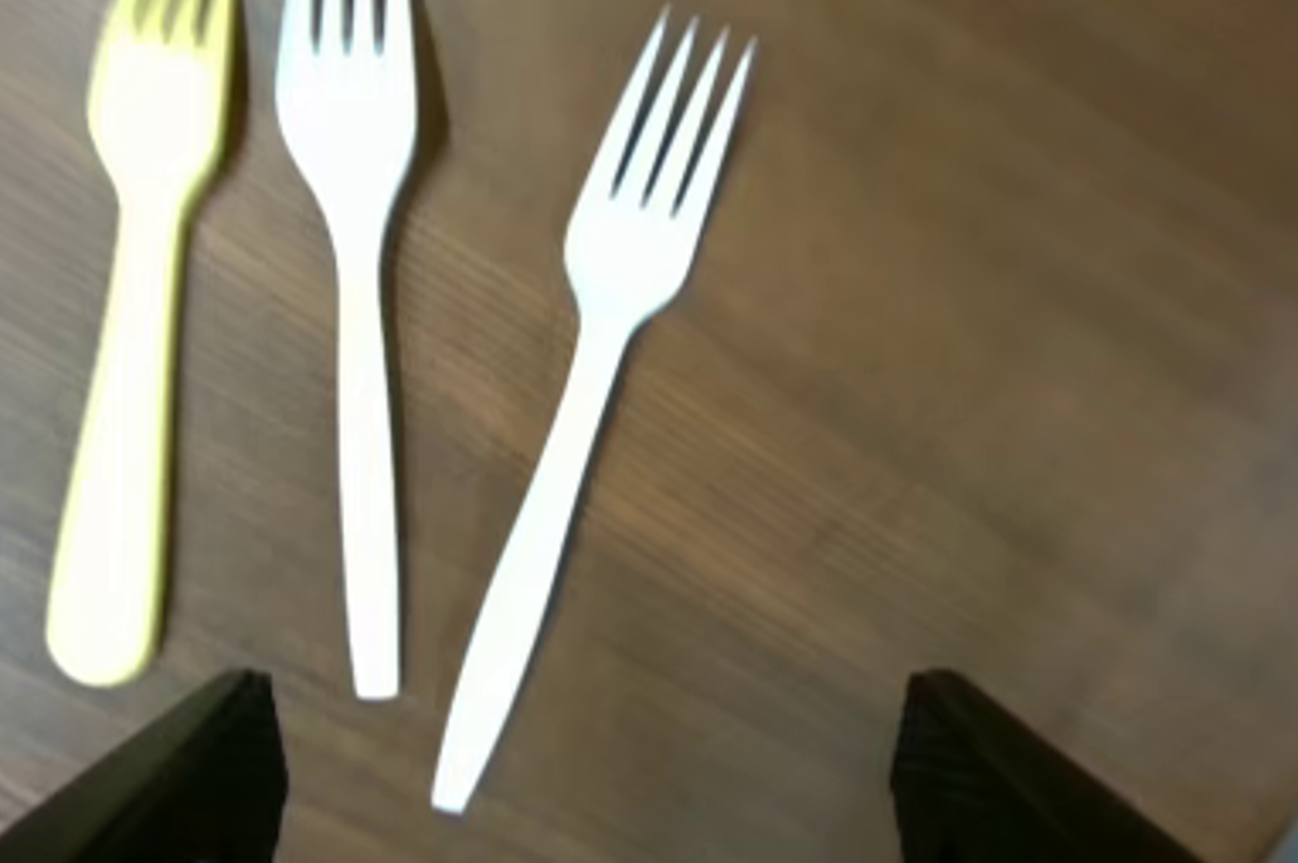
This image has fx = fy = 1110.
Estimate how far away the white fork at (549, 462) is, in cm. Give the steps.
Real size ≈ 15.4 cm
Edge pixels: (435, 778), (672, 127)
Apparent size = √((672 - 435)² + (778 - 127)²) = 693 px
Distance = focal length × real size / apparent size = 1110 × 15.4 / 693 = 24.7 cm
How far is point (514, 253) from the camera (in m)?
0.24
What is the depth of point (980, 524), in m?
0.25
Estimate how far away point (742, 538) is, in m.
0.25
